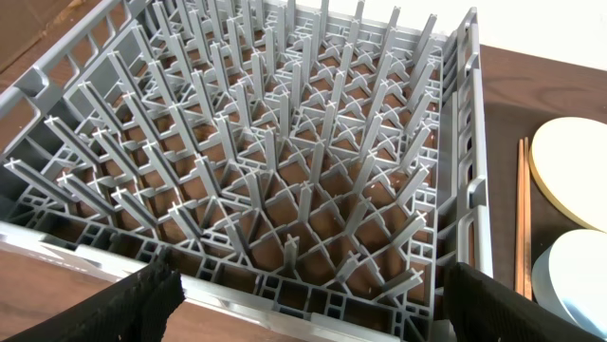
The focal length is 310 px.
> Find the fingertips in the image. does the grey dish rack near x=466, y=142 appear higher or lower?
In the image, the grey dish rack near x=466, y=142 appears higher than the fingertips.
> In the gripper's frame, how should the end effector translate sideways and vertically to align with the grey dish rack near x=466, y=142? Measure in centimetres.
You'd move 18.0 cm to the right and 5.1 cm down.
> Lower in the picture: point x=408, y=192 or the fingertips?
In the picture, the fingertips appear lower than point x=408, y=192.
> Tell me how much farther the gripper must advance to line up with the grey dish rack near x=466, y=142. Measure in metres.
Looks like 0.254 m.
